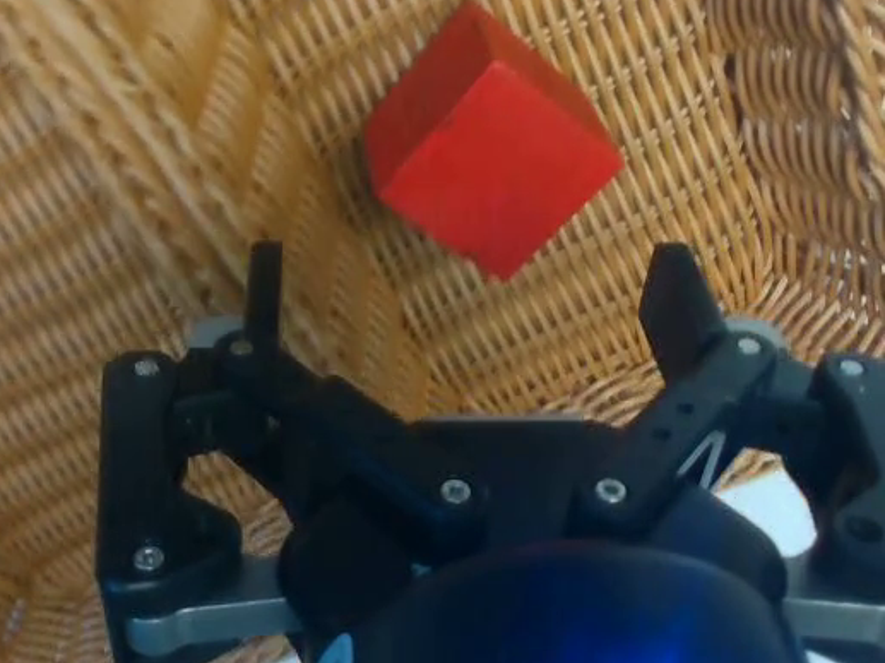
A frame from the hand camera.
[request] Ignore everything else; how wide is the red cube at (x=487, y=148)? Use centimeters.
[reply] 6.8
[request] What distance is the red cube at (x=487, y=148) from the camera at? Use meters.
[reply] 0.281
